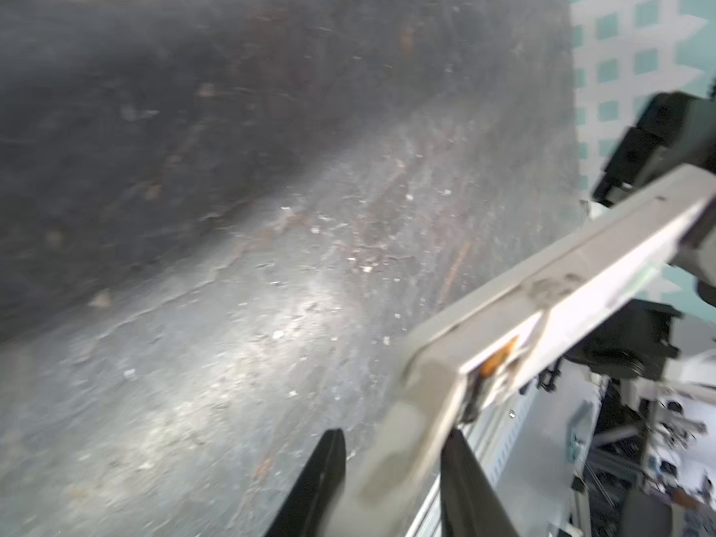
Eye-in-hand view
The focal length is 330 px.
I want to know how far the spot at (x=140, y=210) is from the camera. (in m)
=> ~0.138 m.
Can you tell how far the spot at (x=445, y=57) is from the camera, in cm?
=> ~26.1 cm.
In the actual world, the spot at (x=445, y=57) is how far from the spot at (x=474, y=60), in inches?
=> ~2.0 in.
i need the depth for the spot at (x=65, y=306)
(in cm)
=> ~12.7 cm.
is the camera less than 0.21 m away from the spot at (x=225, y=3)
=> Yep.
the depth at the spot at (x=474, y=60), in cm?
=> ~29.1 cm.
